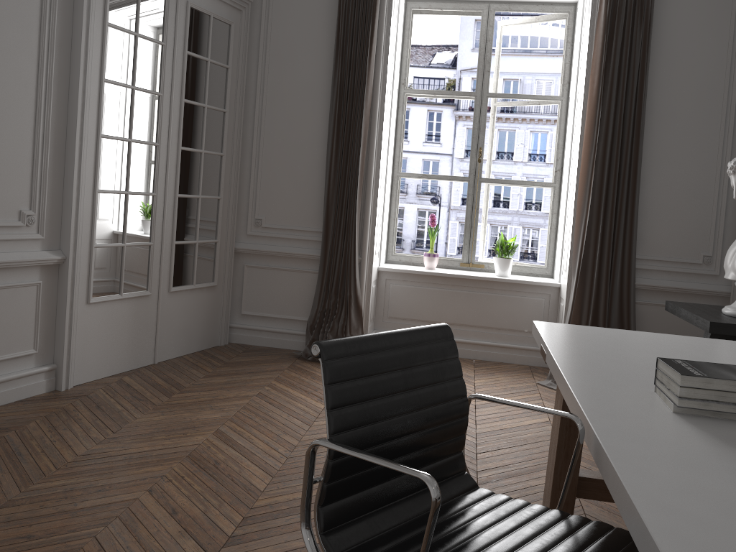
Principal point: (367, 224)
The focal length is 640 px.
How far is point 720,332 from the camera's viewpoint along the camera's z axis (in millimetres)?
3255

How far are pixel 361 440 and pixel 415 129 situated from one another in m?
7.24

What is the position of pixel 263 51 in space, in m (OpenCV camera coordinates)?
(-0.84, -1.39, 5.09)

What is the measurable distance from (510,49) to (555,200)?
3516 millimetres

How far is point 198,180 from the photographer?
4.65 meters

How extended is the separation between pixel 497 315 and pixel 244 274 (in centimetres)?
209

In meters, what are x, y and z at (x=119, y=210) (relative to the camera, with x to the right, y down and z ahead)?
(-1.56, -0.09, 4.00)

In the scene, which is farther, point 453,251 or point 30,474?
point 453,251

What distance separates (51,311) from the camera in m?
3.67

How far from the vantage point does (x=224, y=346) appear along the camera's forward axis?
5.04 metres

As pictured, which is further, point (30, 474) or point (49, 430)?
point (49, 430)

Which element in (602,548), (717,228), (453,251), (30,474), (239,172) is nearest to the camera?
(602,548)

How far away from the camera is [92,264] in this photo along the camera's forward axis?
3.82m

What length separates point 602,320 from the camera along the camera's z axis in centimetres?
455

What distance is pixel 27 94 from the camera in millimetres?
3419

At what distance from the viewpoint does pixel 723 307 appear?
3885mm

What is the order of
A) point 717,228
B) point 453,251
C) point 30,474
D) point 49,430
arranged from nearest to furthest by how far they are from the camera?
1. point 30,474
2. point 49,430
3. point 717,228
4. point 453,251

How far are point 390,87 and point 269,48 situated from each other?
3.33 feet

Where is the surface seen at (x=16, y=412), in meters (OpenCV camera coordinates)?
(-1.83, 0.98, 3.31)

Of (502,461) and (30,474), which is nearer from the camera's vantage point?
(30,474)

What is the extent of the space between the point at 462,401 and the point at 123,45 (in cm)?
326

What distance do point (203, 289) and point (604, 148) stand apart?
3124 millimetres

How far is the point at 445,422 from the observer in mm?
1616
